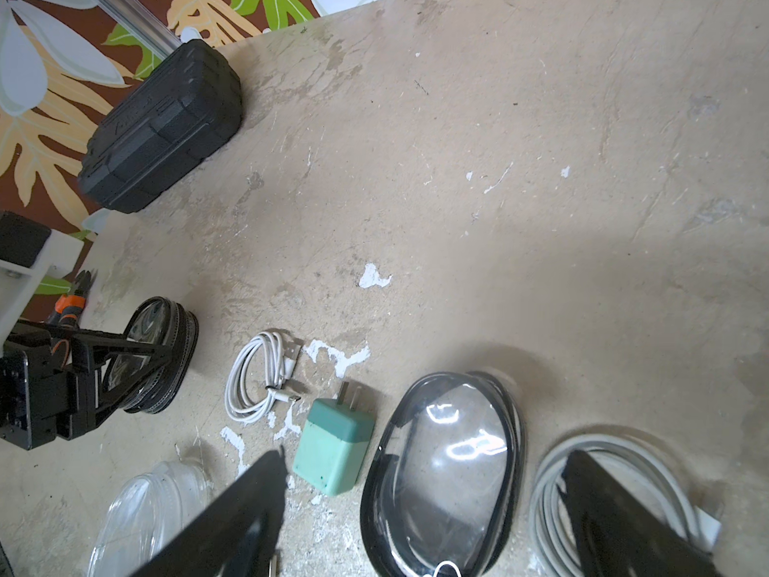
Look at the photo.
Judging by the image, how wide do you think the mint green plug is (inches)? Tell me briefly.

The mint green plug has a width of 1.7 inches.

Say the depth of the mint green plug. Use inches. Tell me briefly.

Along the camera's viewing axis, the mint green plug is 8.5 inches out.

